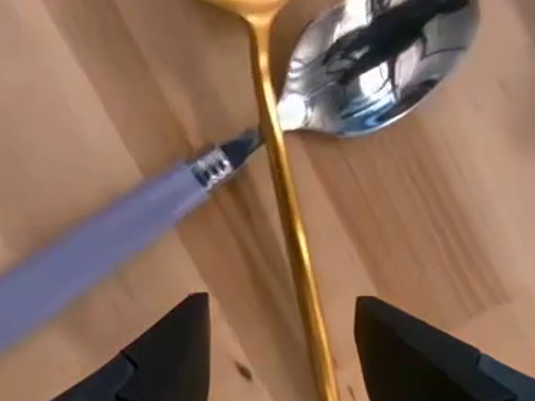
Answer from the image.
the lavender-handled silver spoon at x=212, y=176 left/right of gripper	Left
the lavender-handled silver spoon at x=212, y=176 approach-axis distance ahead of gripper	3 cm
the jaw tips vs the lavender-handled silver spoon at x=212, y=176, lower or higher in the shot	Lower
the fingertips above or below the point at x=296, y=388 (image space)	Above
